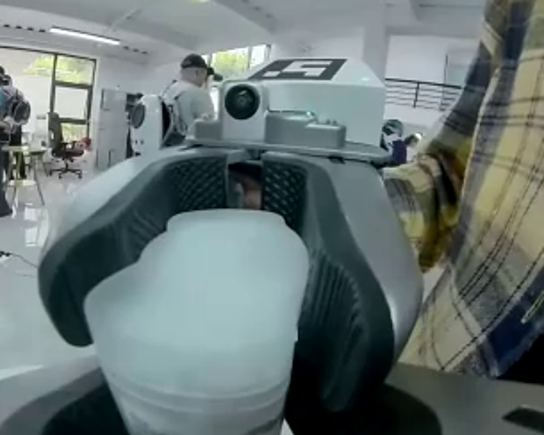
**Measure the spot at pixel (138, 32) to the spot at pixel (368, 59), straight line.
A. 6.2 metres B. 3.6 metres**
B

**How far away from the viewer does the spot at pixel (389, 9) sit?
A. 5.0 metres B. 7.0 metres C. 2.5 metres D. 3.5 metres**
C

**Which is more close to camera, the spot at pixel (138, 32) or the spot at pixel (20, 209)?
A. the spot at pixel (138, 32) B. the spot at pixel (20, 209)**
B

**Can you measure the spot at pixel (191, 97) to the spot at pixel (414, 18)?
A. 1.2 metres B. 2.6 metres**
B

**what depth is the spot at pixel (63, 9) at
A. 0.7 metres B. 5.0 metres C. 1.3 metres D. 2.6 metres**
D

